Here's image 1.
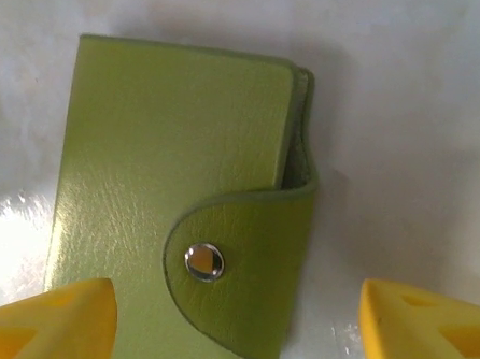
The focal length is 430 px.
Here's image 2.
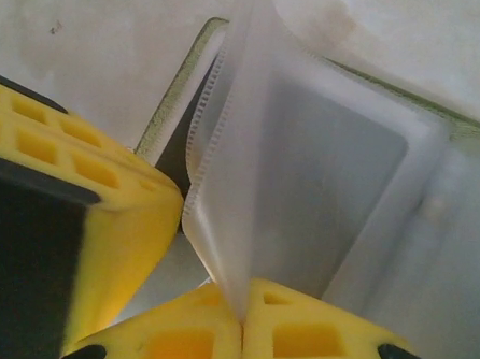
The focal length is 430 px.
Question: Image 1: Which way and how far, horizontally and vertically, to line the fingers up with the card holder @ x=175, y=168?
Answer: 0.6 inches to the left, 0.7 inches up.

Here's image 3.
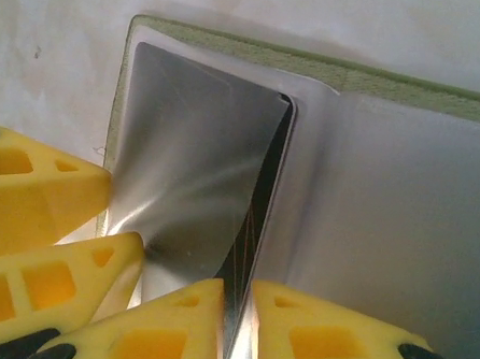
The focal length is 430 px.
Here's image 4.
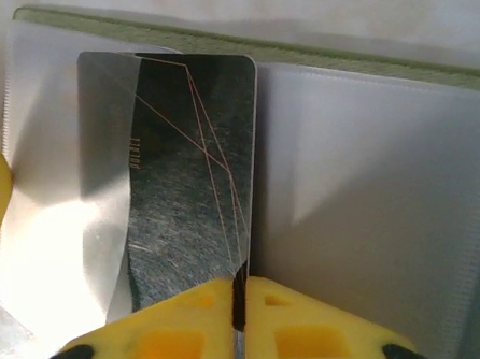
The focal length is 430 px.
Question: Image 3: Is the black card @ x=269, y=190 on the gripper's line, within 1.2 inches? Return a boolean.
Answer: True

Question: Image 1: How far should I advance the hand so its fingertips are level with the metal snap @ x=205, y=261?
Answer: About 0.5 inches.

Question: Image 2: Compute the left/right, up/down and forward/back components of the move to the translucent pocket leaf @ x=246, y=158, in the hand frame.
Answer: 0.1 inches to the right, 0.9 inches up, 1.0 inches forward.

